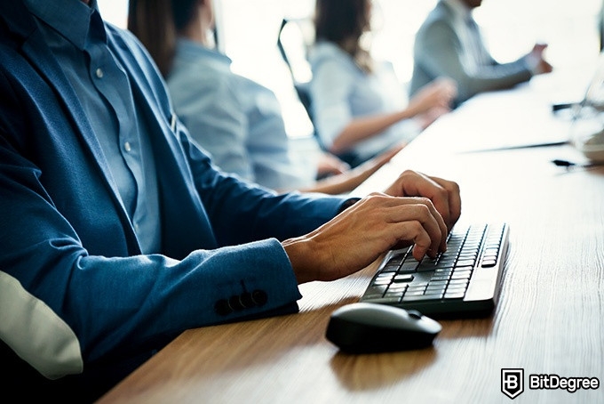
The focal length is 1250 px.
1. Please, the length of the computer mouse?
0.12 m
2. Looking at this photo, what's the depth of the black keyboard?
1.45 m
